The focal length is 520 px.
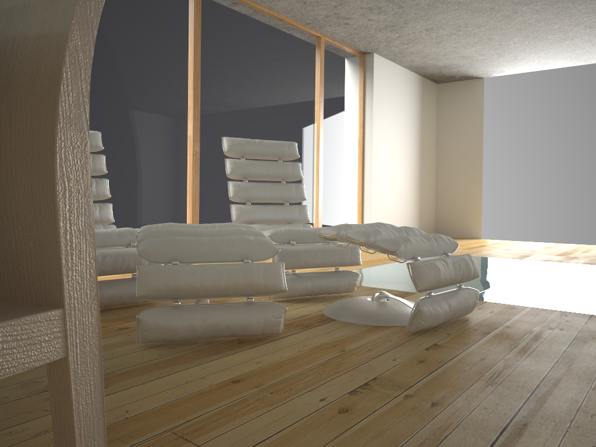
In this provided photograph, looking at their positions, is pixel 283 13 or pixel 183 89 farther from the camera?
pixel 283 13

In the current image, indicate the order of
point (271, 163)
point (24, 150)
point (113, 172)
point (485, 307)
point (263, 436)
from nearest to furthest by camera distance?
point (24, 150) < point (263, 436) < point (485, 307) < point (271, 163) < point (113, 172)

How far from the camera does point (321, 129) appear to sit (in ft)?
19.3

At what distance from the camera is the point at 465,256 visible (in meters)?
2.41

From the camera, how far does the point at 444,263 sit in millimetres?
2226

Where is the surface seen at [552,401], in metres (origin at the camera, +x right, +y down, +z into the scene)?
(0.70, 0.54, 1.42)

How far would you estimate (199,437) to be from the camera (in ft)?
3.88

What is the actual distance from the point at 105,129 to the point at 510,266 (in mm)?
3476

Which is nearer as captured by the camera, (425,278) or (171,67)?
(425,278)

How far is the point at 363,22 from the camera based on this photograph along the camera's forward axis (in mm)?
5487

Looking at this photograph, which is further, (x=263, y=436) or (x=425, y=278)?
(x=425, y=278)

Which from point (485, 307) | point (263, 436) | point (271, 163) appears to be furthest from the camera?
point (271, 163)

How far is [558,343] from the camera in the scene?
202 cm

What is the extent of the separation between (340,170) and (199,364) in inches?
187

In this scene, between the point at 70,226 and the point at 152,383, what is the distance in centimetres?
115

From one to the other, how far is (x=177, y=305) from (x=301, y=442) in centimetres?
90

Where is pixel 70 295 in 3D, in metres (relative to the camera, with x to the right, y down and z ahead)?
(-0.23, 0.09, 0.51)

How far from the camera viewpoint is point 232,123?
4.77 metres

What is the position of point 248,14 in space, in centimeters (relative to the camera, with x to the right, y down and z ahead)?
(-47, -184, 492)

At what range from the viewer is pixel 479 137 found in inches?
310

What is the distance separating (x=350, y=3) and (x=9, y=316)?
4.99 m

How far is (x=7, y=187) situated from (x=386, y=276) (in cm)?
345

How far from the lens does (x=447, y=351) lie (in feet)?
6.20
